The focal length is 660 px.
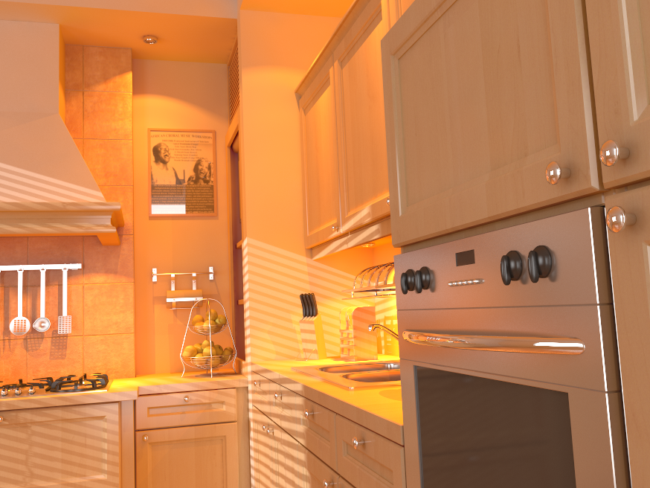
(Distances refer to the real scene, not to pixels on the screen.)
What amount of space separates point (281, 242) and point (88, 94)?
1.34 m

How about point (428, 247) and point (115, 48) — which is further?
point (115, 48)

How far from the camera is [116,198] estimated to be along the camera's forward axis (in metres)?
3.40

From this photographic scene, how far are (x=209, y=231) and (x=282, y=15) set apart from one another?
4.03 ft

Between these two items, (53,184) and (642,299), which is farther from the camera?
(53,184)

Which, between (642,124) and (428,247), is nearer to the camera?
(642,124)

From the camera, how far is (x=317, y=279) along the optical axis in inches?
121

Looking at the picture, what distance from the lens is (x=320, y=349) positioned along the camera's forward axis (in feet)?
9.46

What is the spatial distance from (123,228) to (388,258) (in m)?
1.40

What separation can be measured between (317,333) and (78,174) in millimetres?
1282

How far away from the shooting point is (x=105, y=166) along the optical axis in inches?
134

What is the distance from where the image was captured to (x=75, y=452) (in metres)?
2.68

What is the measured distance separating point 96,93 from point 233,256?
1110 mm

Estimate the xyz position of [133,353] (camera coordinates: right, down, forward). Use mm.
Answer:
(-964, 552, 3343)

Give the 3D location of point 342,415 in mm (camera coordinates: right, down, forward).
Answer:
(42, 409, 1582)

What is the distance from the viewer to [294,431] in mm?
2103

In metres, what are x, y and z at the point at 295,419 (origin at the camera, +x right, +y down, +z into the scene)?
(-0.09, 0.55, 2.08)

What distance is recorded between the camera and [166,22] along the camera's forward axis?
3.21 meters

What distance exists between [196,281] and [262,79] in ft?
3.87

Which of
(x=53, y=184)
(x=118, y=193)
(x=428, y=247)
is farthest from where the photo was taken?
(x=118, y=193)

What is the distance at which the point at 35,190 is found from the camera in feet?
9.40

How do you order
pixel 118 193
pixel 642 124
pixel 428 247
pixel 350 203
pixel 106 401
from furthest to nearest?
pixel 118 193, pixel 106 401, pixel 350 203, pixel 428 247, pixel 642 124

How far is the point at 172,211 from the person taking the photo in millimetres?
3614
